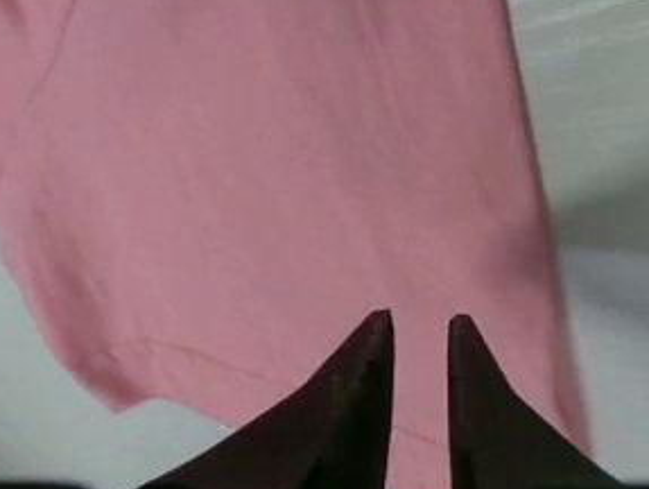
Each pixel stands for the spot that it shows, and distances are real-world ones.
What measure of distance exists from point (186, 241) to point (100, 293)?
0.185ft

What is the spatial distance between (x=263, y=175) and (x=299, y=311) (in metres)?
0.037

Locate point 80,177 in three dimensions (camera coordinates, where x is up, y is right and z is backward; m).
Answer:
(0.018, -0.063, -0.244)

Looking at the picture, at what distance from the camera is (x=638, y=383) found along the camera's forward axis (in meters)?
0.156

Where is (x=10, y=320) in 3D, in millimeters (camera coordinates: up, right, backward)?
(-27, -113, -344)

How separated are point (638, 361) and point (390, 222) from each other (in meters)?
0.054

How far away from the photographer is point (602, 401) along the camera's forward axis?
0.165m

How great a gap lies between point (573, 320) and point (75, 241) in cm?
15.7

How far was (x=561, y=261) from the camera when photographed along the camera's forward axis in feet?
0.499

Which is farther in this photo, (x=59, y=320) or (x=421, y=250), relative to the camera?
(x=59, y=320)

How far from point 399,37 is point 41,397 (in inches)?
10.74

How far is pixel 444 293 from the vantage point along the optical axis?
0.579 ft

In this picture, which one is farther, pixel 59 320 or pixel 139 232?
pixel 59 320

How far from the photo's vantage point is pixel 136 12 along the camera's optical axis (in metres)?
0.188

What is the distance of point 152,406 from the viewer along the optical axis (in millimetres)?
304

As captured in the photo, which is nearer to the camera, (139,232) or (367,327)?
(367,327)

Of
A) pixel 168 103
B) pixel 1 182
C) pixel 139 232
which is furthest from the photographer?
pixel 1 182

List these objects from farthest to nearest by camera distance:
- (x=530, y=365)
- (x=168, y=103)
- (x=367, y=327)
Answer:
(x=168, y=103)
(x=530, y=365)
(x=367, y=327)

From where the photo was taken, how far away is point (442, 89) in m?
0.147

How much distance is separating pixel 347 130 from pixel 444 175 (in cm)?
2.2

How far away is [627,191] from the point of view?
135 millimetres

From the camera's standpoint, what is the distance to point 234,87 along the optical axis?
0.598ft

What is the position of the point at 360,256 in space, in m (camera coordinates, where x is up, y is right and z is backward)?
(-0.003, 0.008, -0.187)
